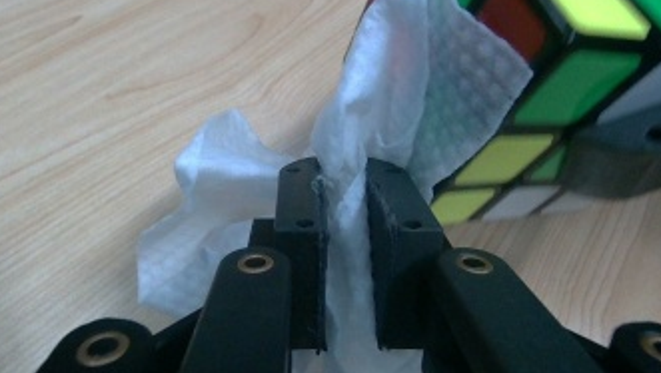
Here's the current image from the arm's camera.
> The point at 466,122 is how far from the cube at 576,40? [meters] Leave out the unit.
0.021
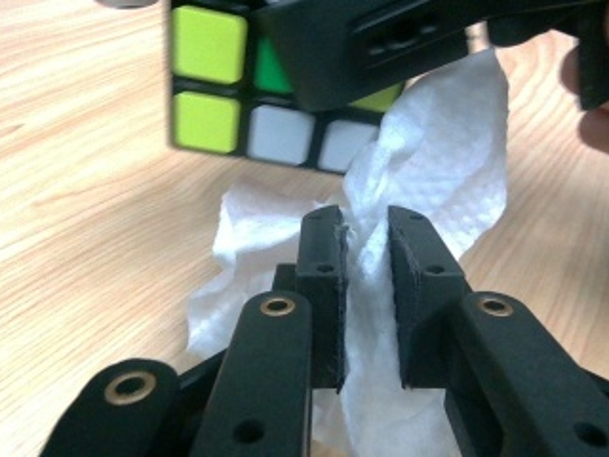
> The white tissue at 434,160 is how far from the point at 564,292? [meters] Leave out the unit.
0.117
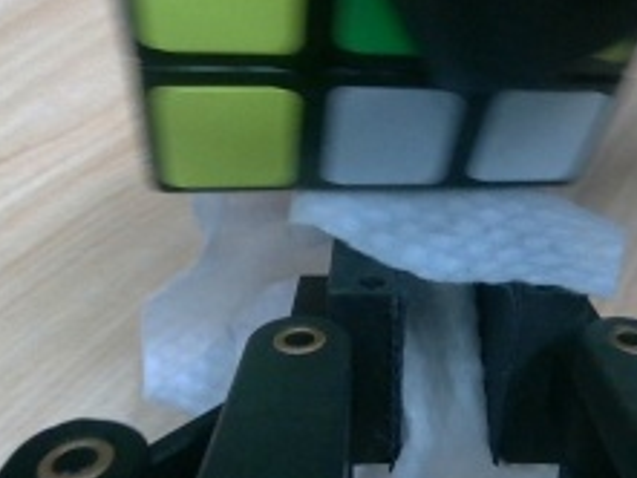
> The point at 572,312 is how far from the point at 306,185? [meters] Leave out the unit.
0.036
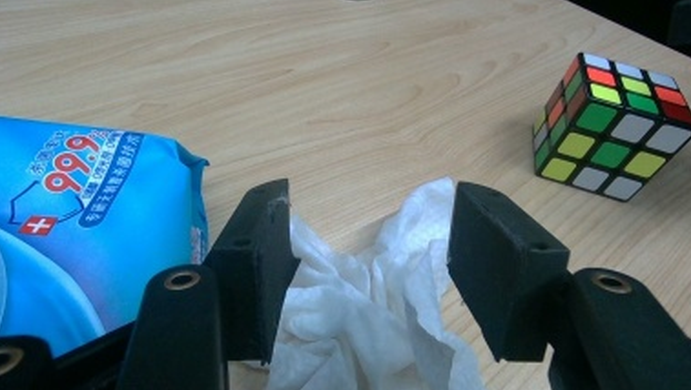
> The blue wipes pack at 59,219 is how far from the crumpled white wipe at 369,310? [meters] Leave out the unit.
0.097
